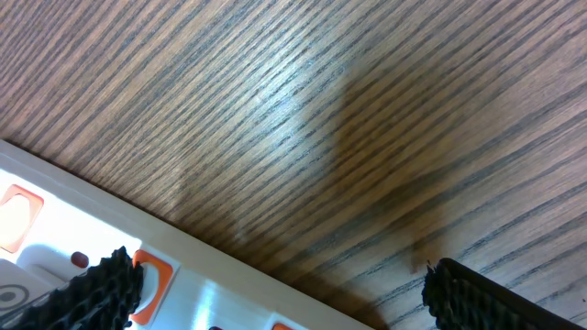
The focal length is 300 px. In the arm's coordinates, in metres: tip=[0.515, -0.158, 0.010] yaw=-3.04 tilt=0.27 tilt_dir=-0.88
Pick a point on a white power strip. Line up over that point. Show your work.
White power strip: pixel (218, 293)
Where the gripper would land: (297, 247)
Error right in the image: about -0.023 m
Error up in the image: about -0.009 m
Image right, in the arm's axes = (cos(yaw), sin(yaw)) = (cos(-3.04), sin(-3.04)) = (-0.995, -0.101)
Image up, in the arm's axes = (-sin(yaw), cos(yaw)) = (0.101, -0.995)
Move = error right * image right + error up * image up = -0.023 * (-0.995, -0.101) + (-0.009) * (0.101, -0.995) = (0.022, 0.011) m
New position = tip + move = (0.515, -0.158) + (0.022, 0.011) = (0.537, -0.147) m
Length of the move = sqrt(0.022^2 + 0.011^2) = 0.025 m
Lined up before moving (within 0.02 m)? 0.025 >= 0.02, so no
